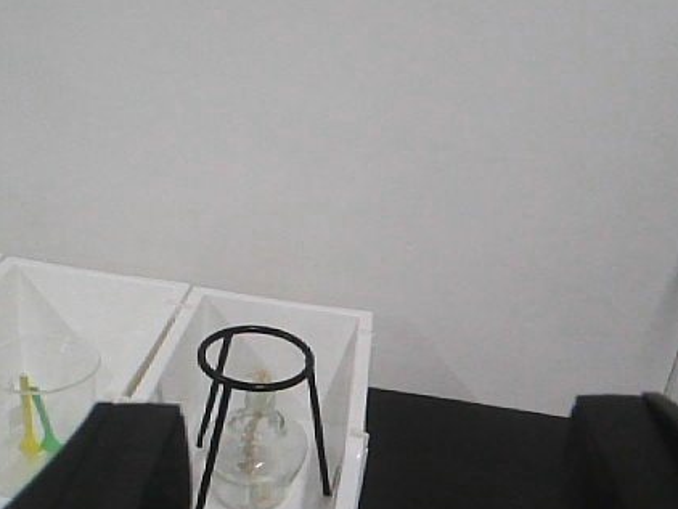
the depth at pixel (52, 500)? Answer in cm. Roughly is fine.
roughly 9 centimetres

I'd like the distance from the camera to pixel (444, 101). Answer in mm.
roughly 663 millimetres

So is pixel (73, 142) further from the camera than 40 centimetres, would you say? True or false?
true

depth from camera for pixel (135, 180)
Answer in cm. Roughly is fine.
roughly 71 centimetres

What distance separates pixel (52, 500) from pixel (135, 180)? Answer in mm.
roughly 650 millimetres

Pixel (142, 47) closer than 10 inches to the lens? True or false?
false

